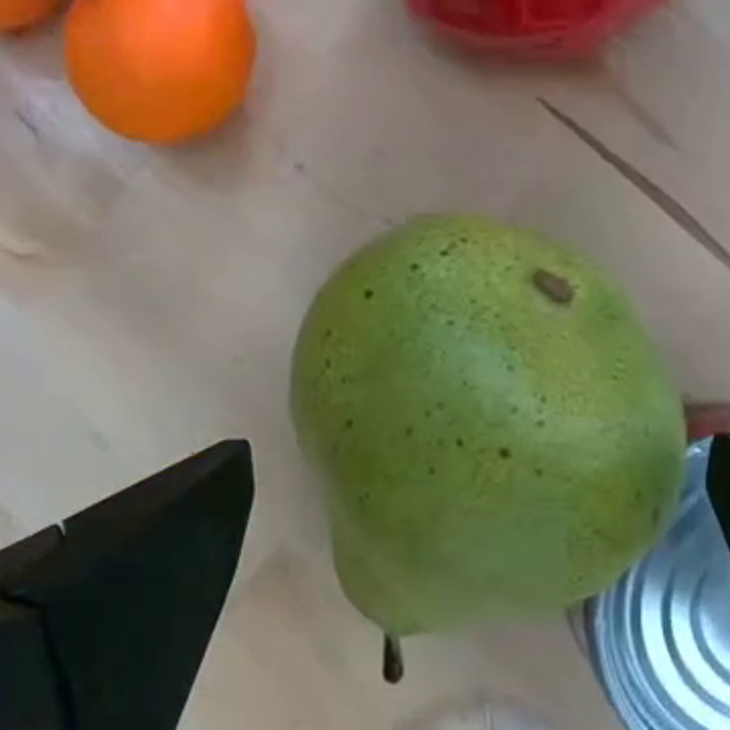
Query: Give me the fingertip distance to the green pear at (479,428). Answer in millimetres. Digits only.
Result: 11
